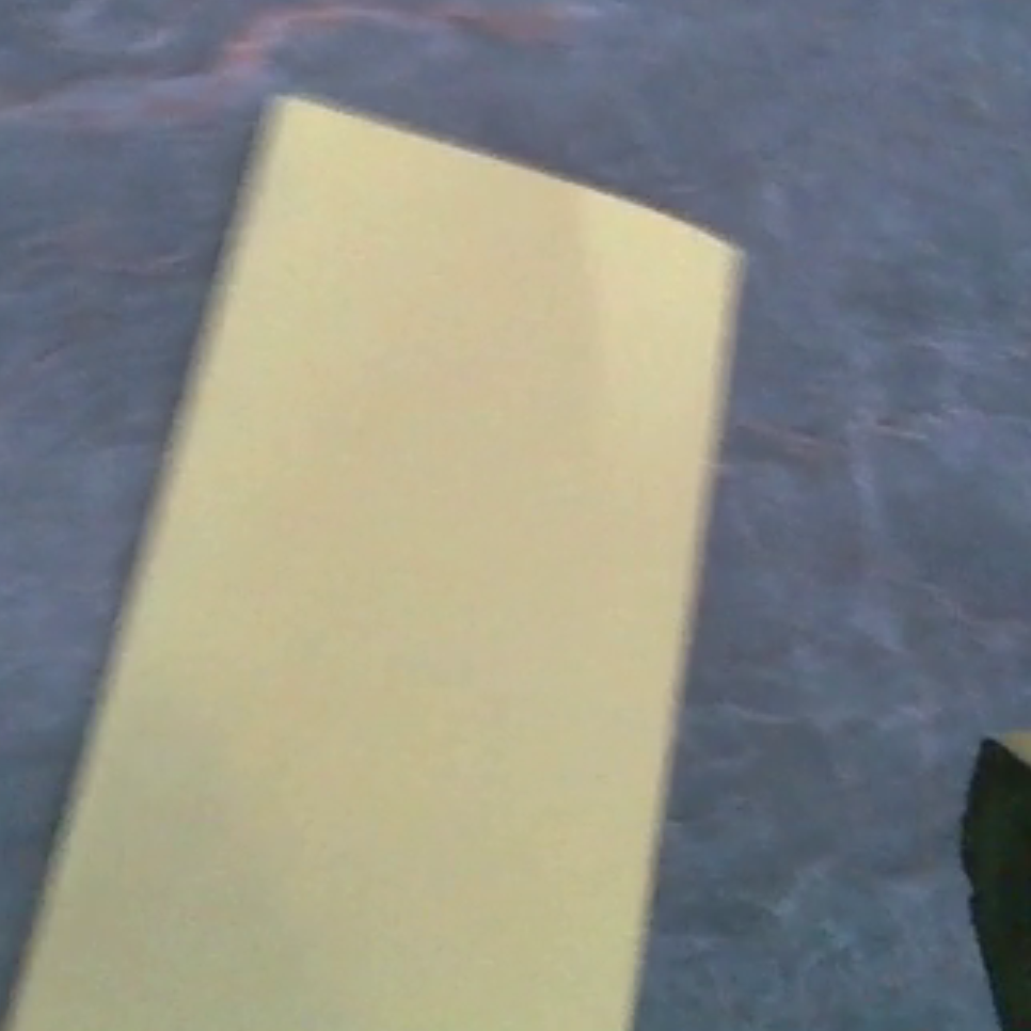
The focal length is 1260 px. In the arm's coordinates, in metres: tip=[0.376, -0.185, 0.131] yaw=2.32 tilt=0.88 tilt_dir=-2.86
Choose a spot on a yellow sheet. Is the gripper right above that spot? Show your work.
Yellow sheet: pixel (424, 625)
Going straight down, the gripper lands at: (73, 770)
Error right in the image ≈ 0.059 m
Error up in the image ≈ 0.024 m
Image right, in the arm's axes = (cos(yaw), sin(yaw)) = (cos(2.32), sin(2.32)) = (-0.681, 0.732)
Image up, in the arm's axes = (-sin(yaw), cos(yaw)) = (-0.732, -0.681)
Move = error right · image right + error up · image up = 0.059 · (-0.681, 0.732) + 0.024 · (-0.732, -0.681) = (-0.058, 0.027) m
New position = tip + move = (0.376, -0.185) + (-0.058, 0.027) = (0.318, -0.158) m
Distance to move = √((-0.058)² + 0.027²) = 0.064 m
Lined up (within 0.02 m)? 0.064 ≥ 0.02, so no
